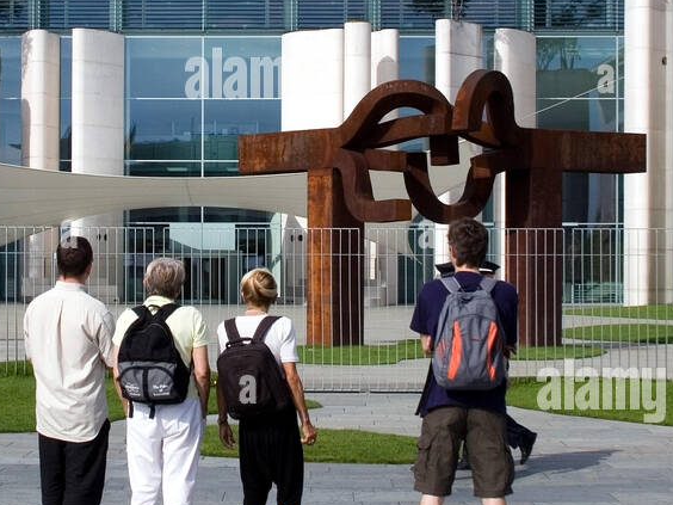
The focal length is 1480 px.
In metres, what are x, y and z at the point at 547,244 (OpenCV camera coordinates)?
(2.71, -0.12, 19.29)

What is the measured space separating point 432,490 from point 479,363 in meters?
0.60

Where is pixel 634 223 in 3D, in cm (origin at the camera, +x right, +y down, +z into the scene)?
(694, -69, 3499)

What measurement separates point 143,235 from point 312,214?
9041 millimetres

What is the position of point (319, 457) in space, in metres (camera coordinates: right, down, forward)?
(-0.14, 1.56, 11.46)

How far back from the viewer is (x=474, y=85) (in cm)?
1992

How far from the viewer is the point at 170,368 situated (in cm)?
676

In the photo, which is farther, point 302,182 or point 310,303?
point 302,182

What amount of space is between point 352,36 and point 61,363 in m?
28.2

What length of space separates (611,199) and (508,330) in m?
30.2

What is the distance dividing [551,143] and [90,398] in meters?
14.9

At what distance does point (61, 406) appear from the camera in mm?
7030

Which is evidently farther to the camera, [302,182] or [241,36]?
[241,36]

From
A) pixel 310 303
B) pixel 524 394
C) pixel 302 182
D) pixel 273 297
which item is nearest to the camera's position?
pixel 273 297

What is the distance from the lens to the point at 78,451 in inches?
279

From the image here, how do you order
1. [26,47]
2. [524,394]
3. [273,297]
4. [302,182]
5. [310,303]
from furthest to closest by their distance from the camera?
1. [26,47]
2. [302,182]
3. [310,303]
4. [524,394]
5. [273,297]

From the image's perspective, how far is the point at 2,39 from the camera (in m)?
35.4

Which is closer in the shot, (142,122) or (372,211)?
(372,211)

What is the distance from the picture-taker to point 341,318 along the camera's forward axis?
803 inches

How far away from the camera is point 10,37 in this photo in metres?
35.5

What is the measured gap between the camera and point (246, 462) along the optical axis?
7004 mm

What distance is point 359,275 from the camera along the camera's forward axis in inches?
789

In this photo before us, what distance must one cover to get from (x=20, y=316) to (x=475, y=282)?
15561 millimetres
